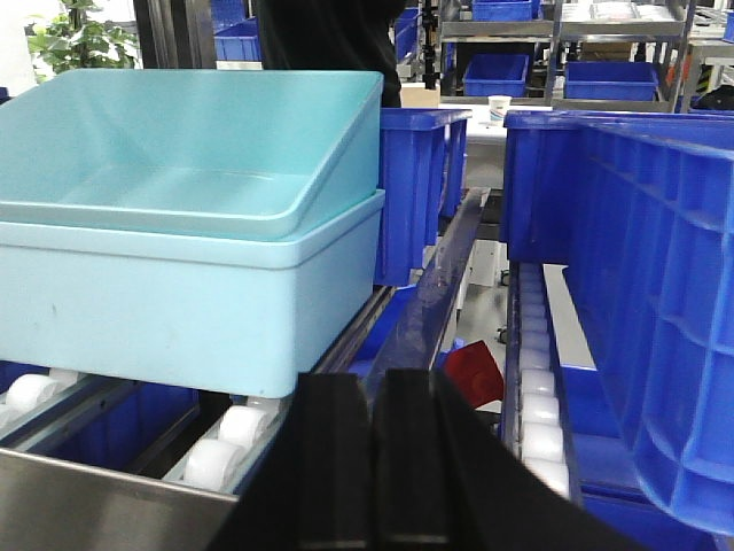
1. How far off is point column 164, row 374 from point column 359, row 410?
a: 17 in
b: 12 in
b
2. Guess how far point column 164, row 374 is from the lens.
a: 52 in
b: 14 in
c: 27 in
b
3. Does point column 76, row 349 appear closer to the camera than point column 530, row 249 in this picture?
a: No
b: Yes
b
4. Does point column 469, row 501 sit beyond the 2 in mark from the camera?
a: Yes
b: No
a
5. Depth of point column 273, row 522 from the viewer?
a: 3 in
b: 2 in
a
